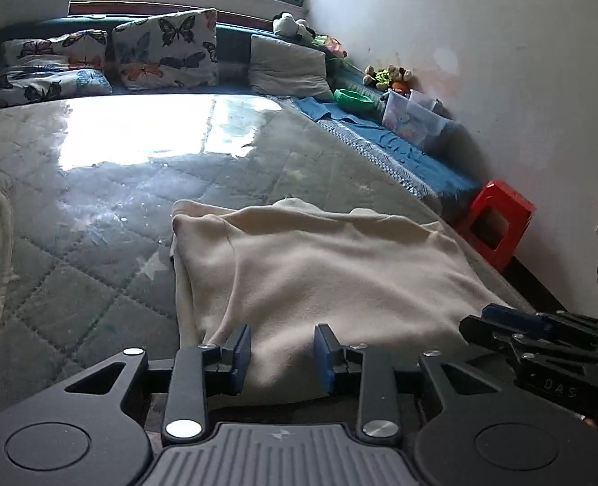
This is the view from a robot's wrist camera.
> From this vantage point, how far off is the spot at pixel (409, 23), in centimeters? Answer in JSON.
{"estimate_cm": 184}
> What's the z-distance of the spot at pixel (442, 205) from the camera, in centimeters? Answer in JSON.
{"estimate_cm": 140}
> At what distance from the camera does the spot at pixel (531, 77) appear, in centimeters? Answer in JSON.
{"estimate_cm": 134}
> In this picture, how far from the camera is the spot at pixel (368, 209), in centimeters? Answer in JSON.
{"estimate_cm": 34}
